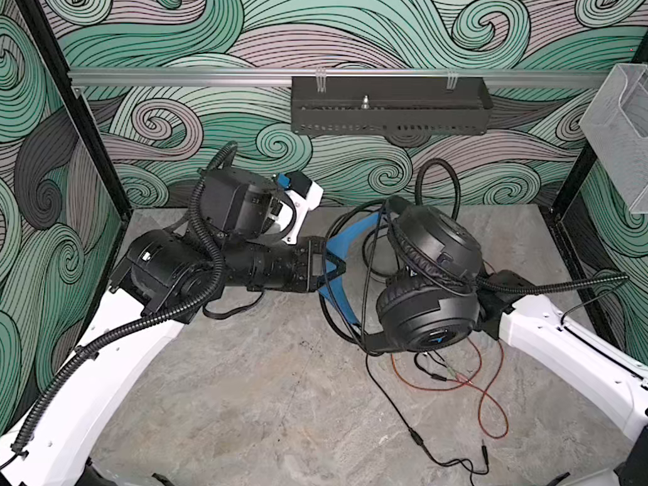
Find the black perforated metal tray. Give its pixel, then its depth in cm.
(394, 105), 98.3 cm
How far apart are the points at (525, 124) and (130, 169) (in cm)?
99.6
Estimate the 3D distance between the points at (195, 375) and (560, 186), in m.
1.048
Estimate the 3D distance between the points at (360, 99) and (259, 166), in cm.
37.7
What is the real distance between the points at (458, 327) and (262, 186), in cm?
24.0
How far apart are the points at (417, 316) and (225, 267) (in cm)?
19.0
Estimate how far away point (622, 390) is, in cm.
45.4
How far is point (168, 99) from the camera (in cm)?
104.5
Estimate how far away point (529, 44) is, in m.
0.948
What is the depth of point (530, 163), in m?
1.193
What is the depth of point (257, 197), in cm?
45.4
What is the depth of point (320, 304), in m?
0.583
